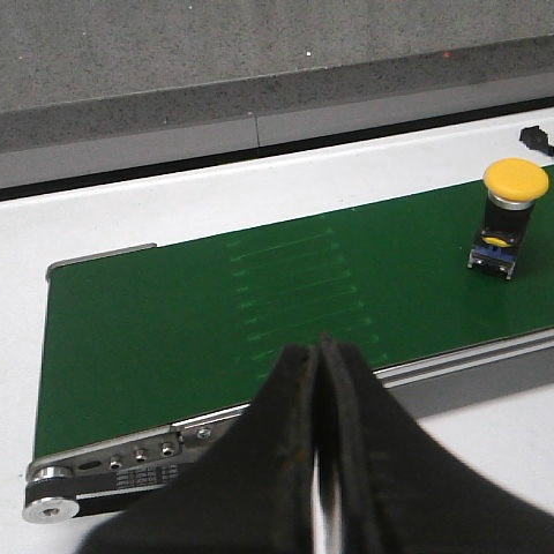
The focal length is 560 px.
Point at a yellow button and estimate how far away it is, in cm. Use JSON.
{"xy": [515, 179], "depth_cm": 34.5}
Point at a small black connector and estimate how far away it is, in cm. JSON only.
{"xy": [536, 139], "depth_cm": 59.9}
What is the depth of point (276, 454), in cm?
7.5
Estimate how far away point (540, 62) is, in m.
0.607
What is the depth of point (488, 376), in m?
0.381
